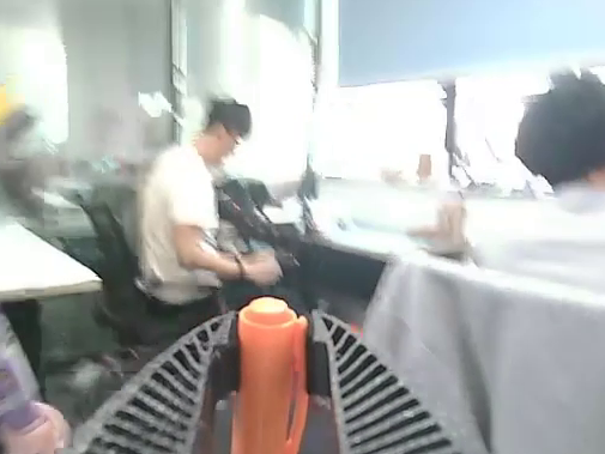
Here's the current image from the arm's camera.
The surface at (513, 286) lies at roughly 25 inches from the camera.
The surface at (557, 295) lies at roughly 24 inches from the camera.
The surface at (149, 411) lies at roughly 4 inches from the camera.
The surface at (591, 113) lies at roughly 35 inches from the camera.
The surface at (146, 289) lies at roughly 72 inches from the camera.
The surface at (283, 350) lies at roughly 5 inches from the camera.
